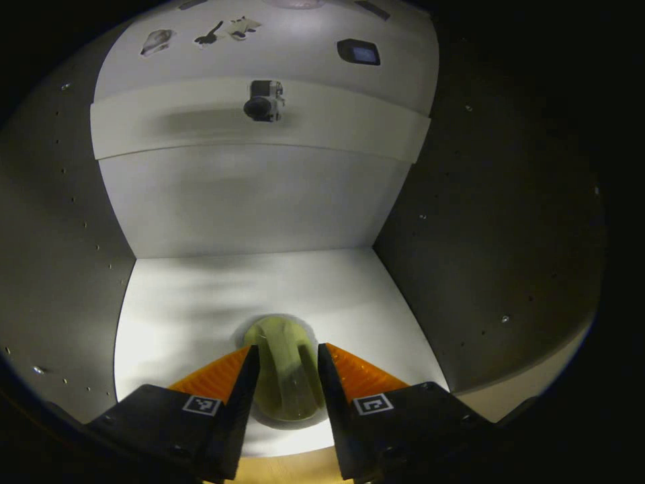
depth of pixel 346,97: 165 mm.
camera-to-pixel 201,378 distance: 76 mm.
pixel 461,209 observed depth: 195 mm.
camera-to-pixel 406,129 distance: 207 mm.
